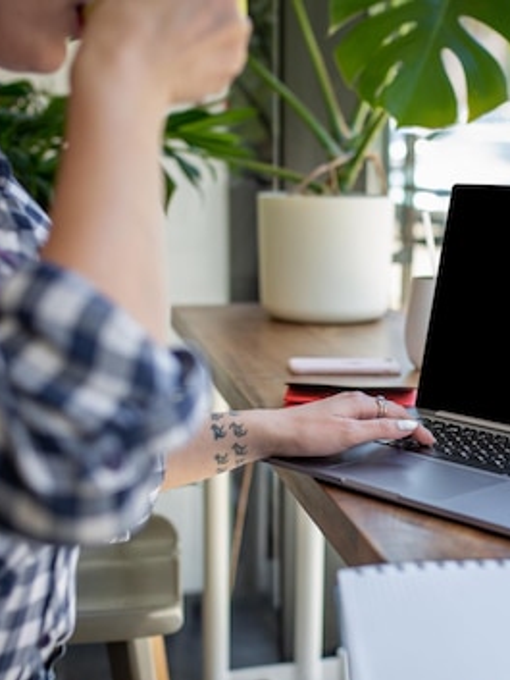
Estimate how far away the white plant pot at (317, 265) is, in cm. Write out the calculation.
Edges: (258, 256), (392, 256)
True size ≈ 20.5 cm
Size in the image = 392 - 258 = 134 px
Focal length ≈ 1110 px
Depth = focal length * true size / size in the image = 1110 * 20.5 / 134 = 169.8 cm
